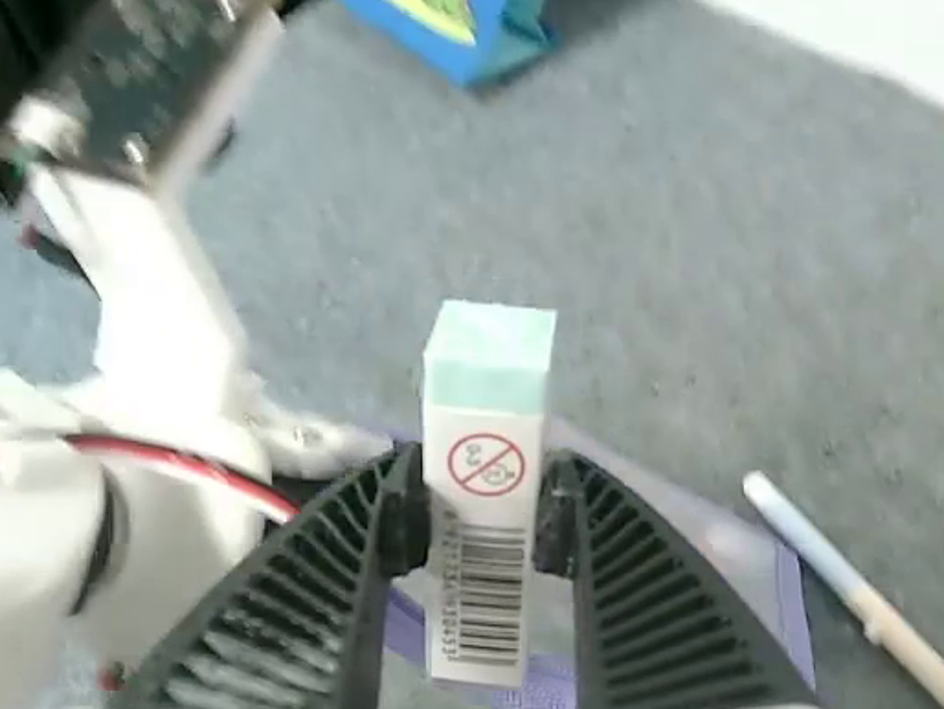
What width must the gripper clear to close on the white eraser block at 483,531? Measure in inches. 0.6
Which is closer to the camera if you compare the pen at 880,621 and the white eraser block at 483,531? white eraser block
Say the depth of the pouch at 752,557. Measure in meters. 0.353
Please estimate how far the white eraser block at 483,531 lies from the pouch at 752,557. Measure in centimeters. 25.2
